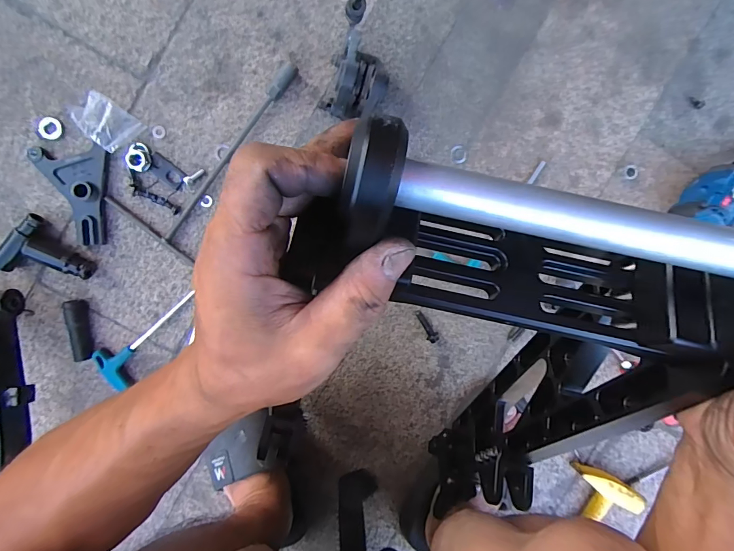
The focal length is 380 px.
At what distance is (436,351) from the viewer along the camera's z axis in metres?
0.558

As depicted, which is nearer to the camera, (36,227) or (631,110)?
(36,227)

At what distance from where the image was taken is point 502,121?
20.52 inches

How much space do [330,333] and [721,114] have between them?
2.299ft

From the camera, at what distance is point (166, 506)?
0.523 meters

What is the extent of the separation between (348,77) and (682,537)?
485 mm

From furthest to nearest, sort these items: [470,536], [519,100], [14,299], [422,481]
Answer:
[422,481]
[519,100]
[14,299]
[470,536]

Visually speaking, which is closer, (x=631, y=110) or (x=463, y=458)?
(x=463, y=458)

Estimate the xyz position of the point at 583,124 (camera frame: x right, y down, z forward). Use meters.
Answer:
(0.297, -0.210, 0.542)

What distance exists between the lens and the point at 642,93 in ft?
1.782

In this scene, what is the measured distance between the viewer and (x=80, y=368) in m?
0.489

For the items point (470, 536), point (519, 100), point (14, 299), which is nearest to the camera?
point (470, 536)

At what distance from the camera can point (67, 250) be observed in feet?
1.500

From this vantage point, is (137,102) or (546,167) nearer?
(137,102)

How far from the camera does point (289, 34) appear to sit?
476 millimetres

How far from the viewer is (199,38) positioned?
460mm

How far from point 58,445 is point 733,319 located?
344mm

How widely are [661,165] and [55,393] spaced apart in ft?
2.889

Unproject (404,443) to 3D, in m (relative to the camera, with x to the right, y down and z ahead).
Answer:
(0.051, 0.238, 0.563)

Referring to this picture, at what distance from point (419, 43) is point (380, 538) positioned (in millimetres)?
694

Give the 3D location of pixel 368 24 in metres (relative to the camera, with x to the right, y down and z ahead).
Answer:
(0.001, -0.324, 0.482)

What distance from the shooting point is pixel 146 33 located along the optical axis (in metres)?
0.451

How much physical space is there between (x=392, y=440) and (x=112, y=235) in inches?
18.49
